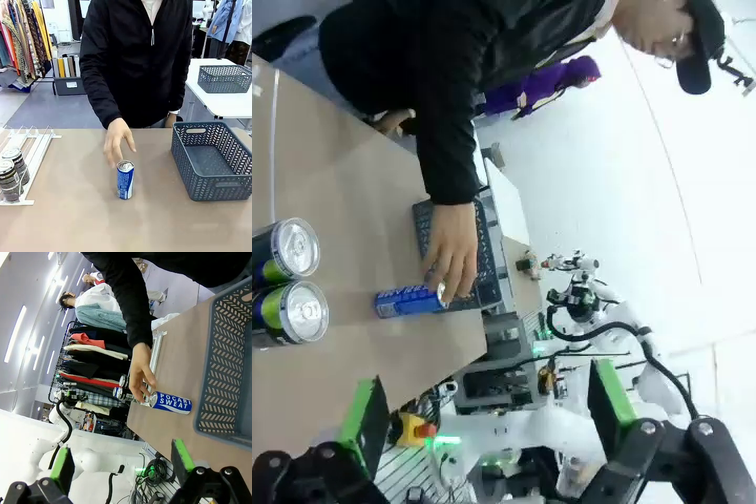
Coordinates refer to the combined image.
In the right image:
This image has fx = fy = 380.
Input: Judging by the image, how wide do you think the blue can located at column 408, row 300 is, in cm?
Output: 5.1 cm
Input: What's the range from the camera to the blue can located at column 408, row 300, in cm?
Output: 65.7 cm
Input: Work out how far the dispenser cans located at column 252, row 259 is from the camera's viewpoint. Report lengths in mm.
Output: 308 mm
